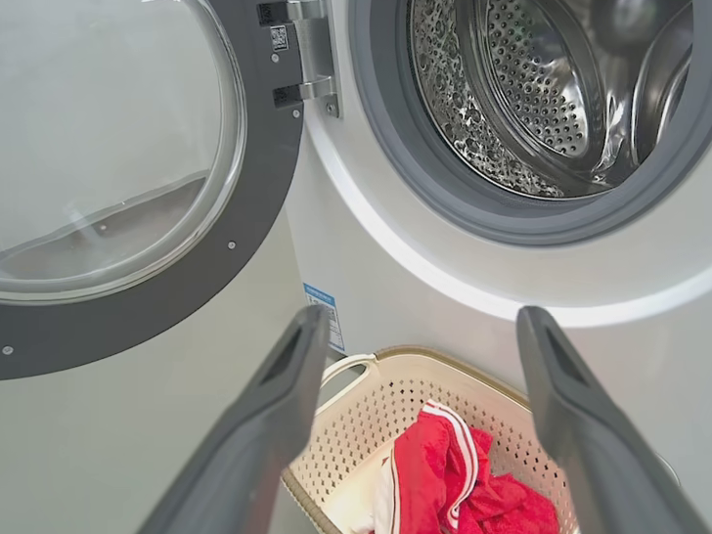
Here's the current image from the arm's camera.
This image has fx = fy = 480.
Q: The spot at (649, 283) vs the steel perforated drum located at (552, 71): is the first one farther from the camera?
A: no
